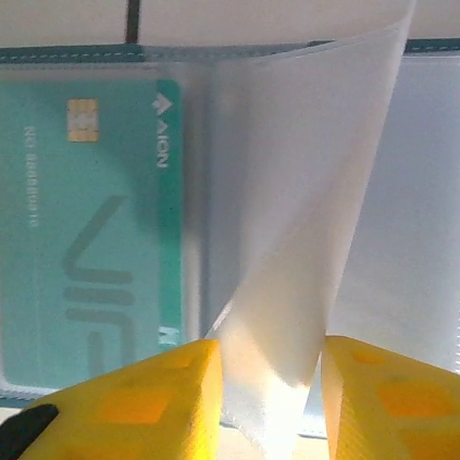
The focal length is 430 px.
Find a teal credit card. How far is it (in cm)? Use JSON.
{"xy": [81, 154], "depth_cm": 11.4}
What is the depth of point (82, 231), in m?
0.116
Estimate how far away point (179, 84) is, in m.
0.110
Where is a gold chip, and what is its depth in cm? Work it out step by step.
Location: (83, 112)
Edge pixels: (83, 99), (83, 141)
Size in pixels = 141 − 99 = 42 px
Actual size ≈ 1.1 cm
Distance = focal length × actual size ÷ size in pixels = 430 × 1.1 ÷ 42 = 11.3 cm
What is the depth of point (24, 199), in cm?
11.8
